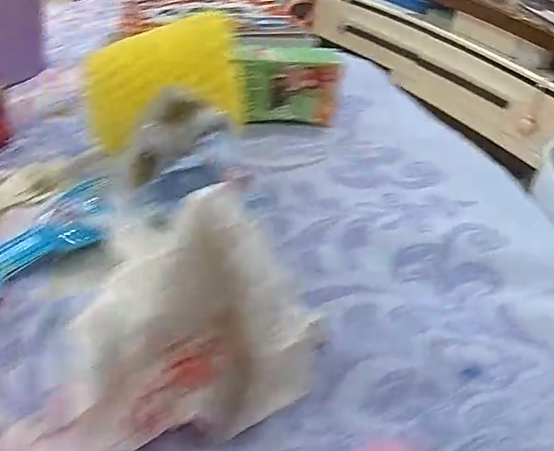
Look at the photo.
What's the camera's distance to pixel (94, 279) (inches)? 8.6 in
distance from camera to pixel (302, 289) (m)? 0.199 m
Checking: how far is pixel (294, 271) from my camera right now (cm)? 20.7 cm
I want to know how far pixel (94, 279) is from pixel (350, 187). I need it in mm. 126 mm
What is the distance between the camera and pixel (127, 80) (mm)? 249 mm
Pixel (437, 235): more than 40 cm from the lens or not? nope
